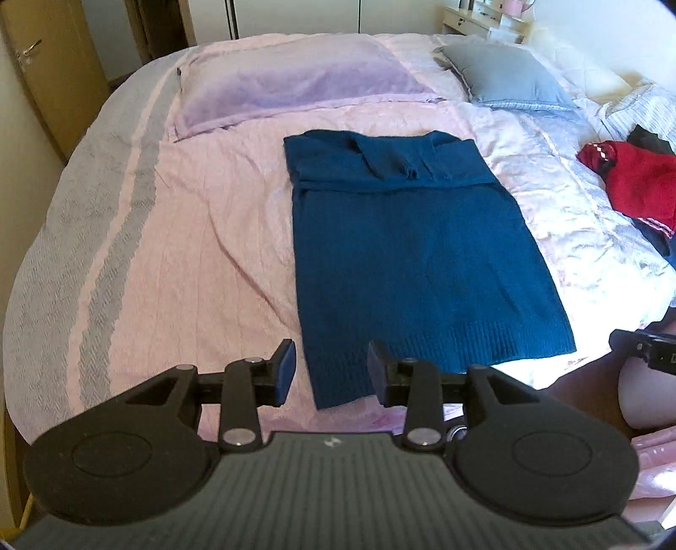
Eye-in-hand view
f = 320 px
Please compute the straight-line distance between the lilac pillow at (x=295, y=80) and the surface at (x=251, y=347).
Answer:
Approx. 64.3 centimeters.
depth of the blue sweater at (x=422, y=262)
Answer:
Approx. 45.8 centimeters.
Which has the lower depth value, the lilac pillow at (x=295, y=80) or the bed at (x=203, y=236)?
Answer:
The bed.
